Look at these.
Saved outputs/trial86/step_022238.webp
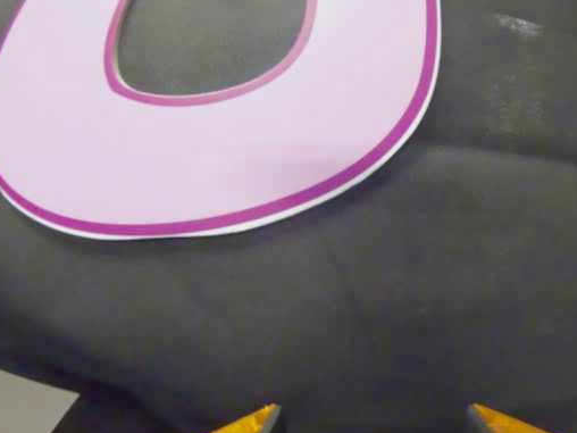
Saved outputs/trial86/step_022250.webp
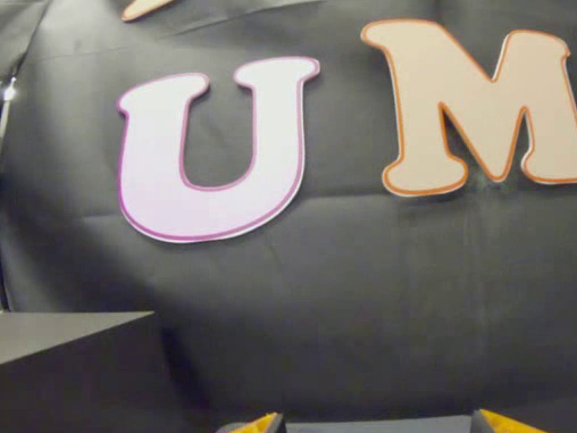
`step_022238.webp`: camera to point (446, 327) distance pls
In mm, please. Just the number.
180

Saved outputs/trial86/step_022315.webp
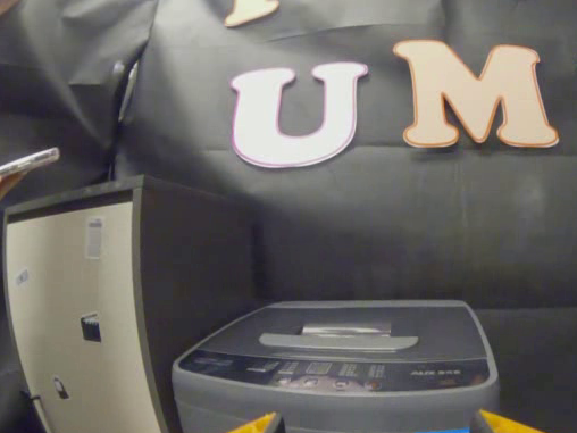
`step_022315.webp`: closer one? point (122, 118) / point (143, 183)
point (143, 183)

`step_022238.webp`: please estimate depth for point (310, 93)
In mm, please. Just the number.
155

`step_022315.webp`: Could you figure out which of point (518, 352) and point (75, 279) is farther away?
point (518, 352)

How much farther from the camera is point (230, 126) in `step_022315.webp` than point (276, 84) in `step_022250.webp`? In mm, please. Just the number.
314

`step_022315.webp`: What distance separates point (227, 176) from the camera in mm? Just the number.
774

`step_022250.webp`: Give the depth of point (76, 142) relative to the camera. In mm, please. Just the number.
523

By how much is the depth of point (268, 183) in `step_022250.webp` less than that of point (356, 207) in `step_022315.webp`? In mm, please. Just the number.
231

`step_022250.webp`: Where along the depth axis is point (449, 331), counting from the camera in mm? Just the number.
413

